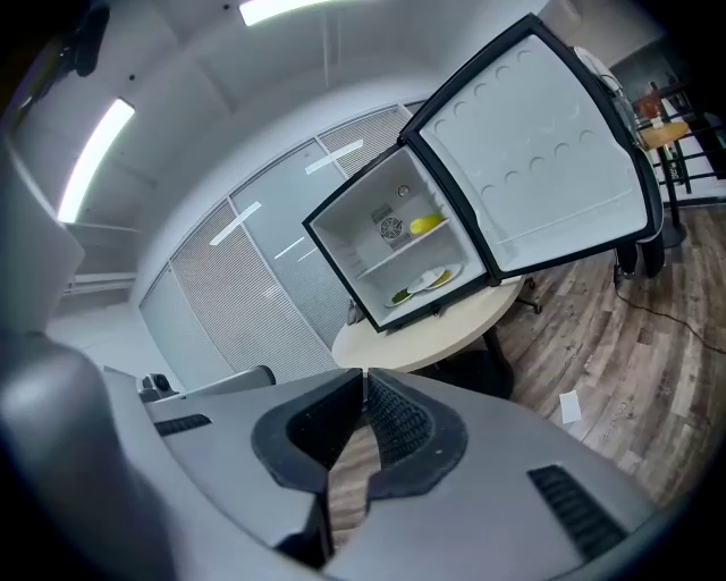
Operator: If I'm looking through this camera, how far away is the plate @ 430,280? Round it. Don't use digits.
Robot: Fifty-six centimetres.
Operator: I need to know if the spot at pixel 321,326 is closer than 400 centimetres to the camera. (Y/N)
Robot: Y.
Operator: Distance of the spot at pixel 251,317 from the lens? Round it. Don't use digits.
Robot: One hundred fifty-three centimetres.
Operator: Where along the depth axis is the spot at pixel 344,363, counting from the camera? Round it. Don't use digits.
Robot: Fifty-eight centimetres.
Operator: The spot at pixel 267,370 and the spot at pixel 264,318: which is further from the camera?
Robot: The spot at pixel 264,318.
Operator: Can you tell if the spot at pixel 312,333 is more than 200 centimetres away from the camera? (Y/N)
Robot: N.
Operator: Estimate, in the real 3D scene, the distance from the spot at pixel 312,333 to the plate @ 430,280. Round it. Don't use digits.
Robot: One hundred thirty-four centimetres.
